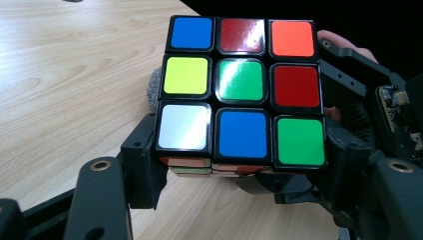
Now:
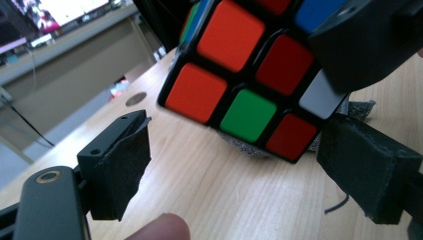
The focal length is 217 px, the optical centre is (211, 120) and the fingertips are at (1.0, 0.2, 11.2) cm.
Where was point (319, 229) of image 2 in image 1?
[190, 227]
